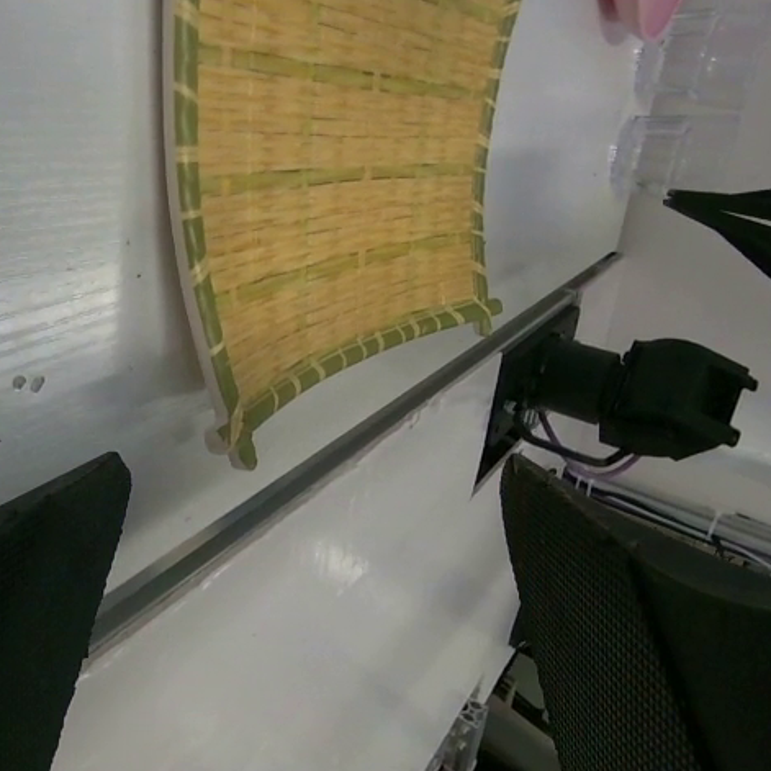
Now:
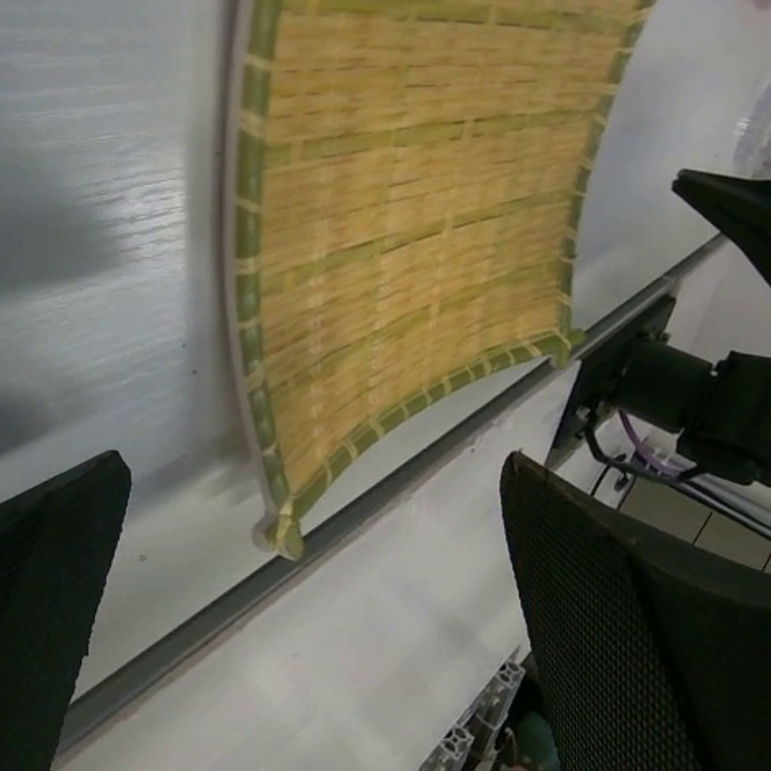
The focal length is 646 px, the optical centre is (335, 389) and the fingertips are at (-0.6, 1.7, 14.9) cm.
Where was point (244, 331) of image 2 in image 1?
[187, 223]
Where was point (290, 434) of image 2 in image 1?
[236, 344]
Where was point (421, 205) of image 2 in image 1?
[340, 147]
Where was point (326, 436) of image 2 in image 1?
[270, 360]
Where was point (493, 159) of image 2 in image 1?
[401, 119]
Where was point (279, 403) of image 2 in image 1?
[223, 309]
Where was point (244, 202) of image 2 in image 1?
[182, 88]
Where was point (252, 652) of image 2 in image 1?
[210, 622]
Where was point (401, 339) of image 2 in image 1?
[333, 281]
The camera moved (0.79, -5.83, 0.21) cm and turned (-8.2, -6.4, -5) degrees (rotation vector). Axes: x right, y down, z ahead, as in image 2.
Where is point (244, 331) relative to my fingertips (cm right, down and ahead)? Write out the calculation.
Same point in image 1: (187, 223)
Lens distortion: small
Corrected for the turn = (187, 223) rotated by (8.2, 6.4, 5) degrees = (275, 114)
Shift in y = 114 − 331 = -217 px
Pixels from centre = 114 − 389 = -275 px
Depth = (focal length × move down − pixels from centre × move ahead) ÷ shift = (646 × (-5.83) − (-275) × 0.21) ÷ (-217) = (-3766.18 − (-57.75)) ÷ (-217) = -3708.43 ÷ (-217) = 17.1 cm
Right of the camera = (x − centre x) × depth ÷ focal length = (244 − 335) × 17.1 ÷ 646 = -2.4 cm
Down from the camera = (y − centre y) × depth ÷ focal length = (331 − 389) × 17.1 ÷ 646 = -1.5 cm
From the fingertips = (right, down, depth) − fingertips = (-2.4, -1.5, 17.1) − (-0.6, 1.7, 14.9) = (-1.8, -3.2, 2.2) cm
Would the fingertips close on that exact spot? no
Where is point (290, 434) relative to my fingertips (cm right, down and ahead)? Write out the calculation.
Same point in image 1: (236, 344)
Lens distortion: small
Corrected for the turn = (236, 344) rotated by (8.2, 6.4, 5) degrees = (316, 245)
Shift in y = 245 − 434 = -189 px
Pixels from centre = 245 − 389 = -144 px
Depth = (focal length × move down − pixels from centre × move ahead) ÷ shift = (646 × (-5.83) − (-144) × 0.21) ÷ (-189) = (-3766.18 − (-30.24)) ÷ (-189) = -3735.94 ÷ (-189) = 19.8 cm
Right of the camera = (x − centre x) × depth ÷ focal length = (290 − 335) × 19.8 ÷ 646 = -1.4 cm
Down from the camera = (y − centre y) × depth ÷ focal length = (434 − 389) × 19.8 ÷ 646 = 1.4 cm
From the fingertips = (right, down, depth) − fingertips = (-1.4, 1.4, 19.8) − (-0.6, 1.7, 14.9) = (-0.8, -0.3, 4.9) cm
Would the fingertips close on that exact spot? no
